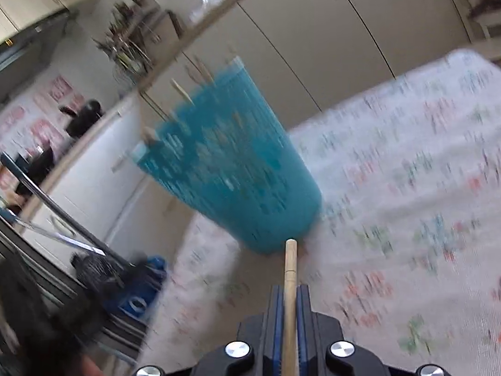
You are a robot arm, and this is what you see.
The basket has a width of 105 mm.
